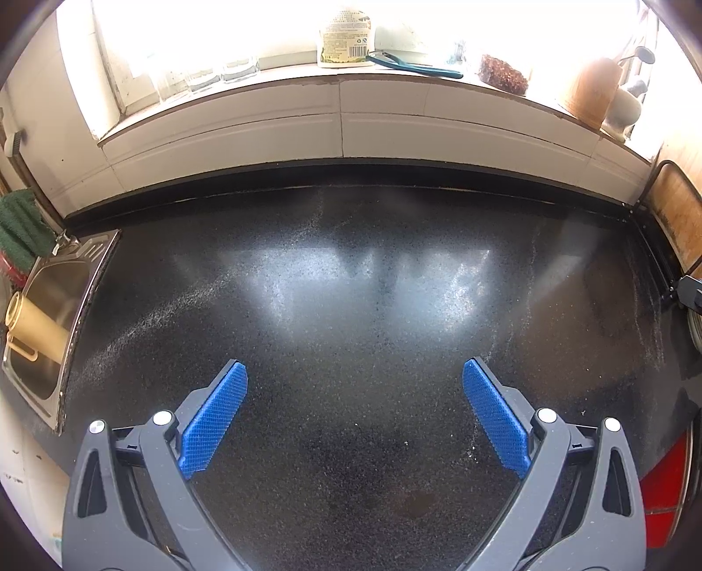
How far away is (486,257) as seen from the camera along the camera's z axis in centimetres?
31.8

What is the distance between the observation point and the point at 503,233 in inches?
13.38

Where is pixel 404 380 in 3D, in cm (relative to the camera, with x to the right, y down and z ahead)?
(4.9, 8.9, 24.2)

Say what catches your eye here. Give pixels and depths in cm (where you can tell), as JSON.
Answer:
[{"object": "dark speckled countertop", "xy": [351, 281], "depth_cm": 30.1}, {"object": "tan mug", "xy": [30, 325]}, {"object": "green cloth", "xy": [20, 228]}]

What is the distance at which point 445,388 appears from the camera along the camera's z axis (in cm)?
23.7

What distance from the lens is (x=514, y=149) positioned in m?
0.327

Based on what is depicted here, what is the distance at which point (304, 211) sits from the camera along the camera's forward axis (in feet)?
1.194

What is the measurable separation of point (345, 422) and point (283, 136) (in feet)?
1.198

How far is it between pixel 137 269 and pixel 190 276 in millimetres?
122

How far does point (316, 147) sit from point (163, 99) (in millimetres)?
280

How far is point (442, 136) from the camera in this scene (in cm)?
32.9

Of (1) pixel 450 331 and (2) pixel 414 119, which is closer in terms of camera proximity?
(1) pixel 450 331

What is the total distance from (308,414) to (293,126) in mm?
353

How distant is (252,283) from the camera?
0.302 m

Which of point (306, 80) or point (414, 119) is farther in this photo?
point (414, 119)

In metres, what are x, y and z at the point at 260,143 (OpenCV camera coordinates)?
(-0.135, -0.209, 0.339)

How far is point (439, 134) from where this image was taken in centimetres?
32.7
